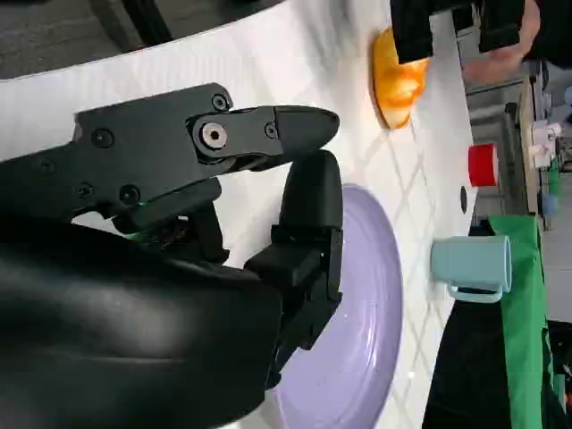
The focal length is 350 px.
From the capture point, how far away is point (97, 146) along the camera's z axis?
0.205 feet

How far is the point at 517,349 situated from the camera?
859 millimetres

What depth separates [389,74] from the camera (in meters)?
0.35

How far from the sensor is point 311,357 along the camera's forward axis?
0.27m

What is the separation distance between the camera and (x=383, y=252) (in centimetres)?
35.6

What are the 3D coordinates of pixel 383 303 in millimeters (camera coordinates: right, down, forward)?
(100, 88, 360)

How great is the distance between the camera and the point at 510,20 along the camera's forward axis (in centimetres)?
27.6

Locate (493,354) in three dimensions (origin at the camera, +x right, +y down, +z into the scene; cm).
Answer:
(51.9, 34.2, 86.6)

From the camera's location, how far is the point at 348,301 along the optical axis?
0.32 m

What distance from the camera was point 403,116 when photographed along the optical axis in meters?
0.38

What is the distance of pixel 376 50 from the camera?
0.35m
